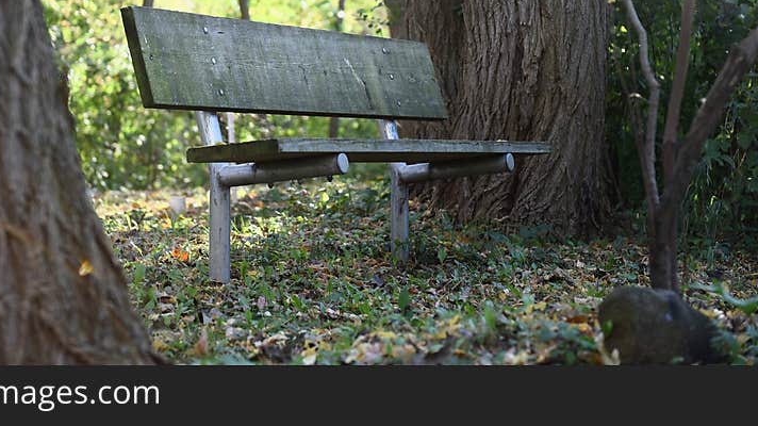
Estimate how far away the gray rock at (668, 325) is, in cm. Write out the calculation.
Edges: (599, 325), (714, 325)
Actual span: about 30.8 cm
Apparent span = 714 - 599 = 115 px
Focal length: about 1000 px
Depth = focal length * actual span / apparent span = 1000 * 30.8 / 115 = 267.8 cm
